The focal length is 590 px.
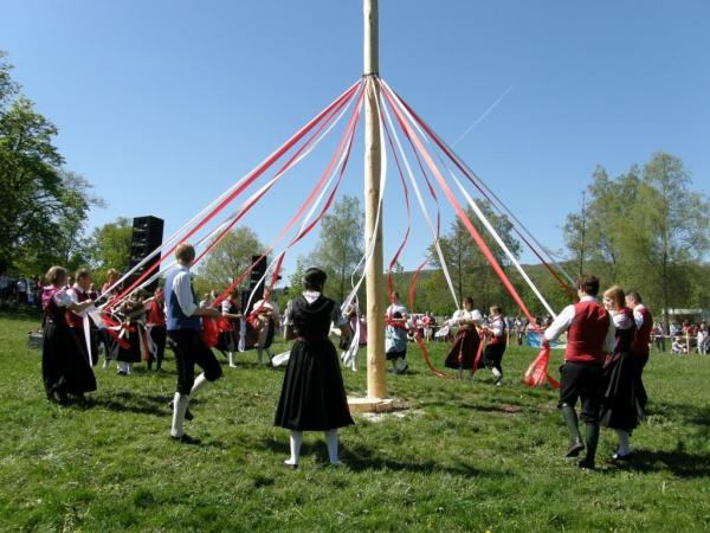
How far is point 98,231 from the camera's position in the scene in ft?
198

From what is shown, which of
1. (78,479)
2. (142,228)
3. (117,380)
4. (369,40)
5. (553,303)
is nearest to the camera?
(78,479)

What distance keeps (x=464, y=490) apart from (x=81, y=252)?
4447cm

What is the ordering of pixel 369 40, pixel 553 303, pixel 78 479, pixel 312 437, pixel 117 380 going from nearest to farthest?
pixel 78 479 → pixel 312 437 → pixel 369 40 → pixel 117 380 → pixel 553 303

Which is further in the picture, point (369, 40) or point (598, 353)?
point (369, 40)

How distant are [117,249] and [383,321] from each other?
57586 mm

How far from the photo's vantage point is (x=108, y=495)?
427cm

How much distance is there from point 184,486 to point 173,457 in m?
0.66

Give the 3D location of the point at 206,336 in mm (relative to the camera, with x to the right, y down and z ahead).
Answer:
(-1621, 769, 6426)

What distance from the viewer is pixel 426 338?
2445cm

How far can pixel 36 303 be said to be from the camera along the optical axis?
33969mm

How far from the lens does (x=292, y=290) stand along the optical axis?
161 ft

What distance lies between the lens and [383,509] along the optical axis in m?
4.12

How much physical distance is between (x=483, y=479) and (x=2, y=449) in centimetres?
420

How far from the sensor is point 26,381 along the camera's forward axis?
8.27 m

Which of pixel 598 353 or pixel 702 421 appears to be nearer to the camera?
pixel 598 353

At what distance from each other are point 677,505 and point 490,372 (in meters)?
7.83

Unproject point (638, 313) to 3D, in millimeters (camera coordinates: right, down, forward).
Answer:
(3049, 503, 6332)

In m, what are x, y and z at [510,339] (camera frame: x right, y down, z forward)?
(8.13, 3.80, 30.73)

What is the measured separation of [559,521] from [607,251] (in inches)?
1560

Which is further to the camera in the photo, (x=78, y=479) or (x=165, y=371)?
(x=165, y=371)

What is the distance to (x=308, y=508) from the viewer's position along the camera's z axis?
4.12 meters

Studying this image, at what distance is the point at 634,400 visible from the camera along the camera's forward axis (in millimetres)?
5879
